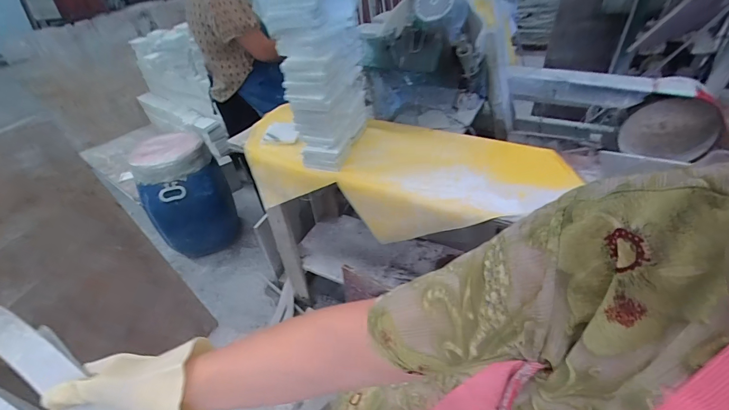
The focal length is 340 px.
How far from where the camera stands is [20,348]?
1.242 ft

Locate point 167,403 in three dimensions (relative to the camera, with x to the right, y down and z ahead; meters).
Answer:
(-0.184, 0.186, 0.320)

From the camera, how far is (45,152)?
771mm

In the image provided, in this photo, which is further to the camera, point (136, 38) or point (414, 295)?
point (136, 38)

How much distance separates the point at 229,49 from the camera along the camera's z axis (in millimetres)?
1223

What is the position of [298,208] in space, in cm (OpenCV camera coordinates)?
(-27.7, 1.4, 143.3)

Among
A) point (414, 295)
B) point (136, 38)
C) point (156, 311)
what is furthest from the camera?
point (136, 38)

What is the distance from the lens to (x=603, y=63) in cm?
183.4

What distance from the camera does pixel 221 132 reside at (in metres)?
1.98

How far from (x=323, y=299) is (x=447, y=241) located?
0.62m

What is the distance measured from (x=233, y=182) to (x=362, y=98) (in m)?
1.36

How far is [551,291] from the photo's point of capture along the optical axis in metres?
0.18

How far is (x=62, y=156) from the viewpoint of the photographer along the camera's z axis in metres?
0.80

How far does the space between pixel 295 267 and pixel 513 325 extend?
119.5 centimetres

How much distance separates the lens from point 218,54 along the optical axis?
1.25m

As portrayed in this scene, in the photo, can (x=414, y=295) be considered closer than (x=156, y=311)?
Yes

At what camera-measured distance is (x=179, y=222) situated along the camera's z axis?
1.53 metres

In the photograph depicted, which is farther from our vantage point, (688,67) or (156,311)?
(688,67)

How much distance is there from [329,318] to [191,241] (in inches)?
60.37

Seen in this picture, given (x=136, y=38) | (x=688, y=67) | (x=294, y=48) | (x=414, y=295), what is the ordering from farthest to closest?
(x=136, y=38)
(x=688, y=67)
(x=294, y=48)
(x=414, y=295)

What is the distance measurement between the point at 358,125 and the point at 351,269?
0.47 metres

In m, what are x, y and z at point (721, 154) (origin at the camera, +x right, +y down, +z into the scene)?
(1.503, -0.212, 1.443)

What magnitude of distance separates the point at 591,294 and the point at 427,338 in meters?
0.11
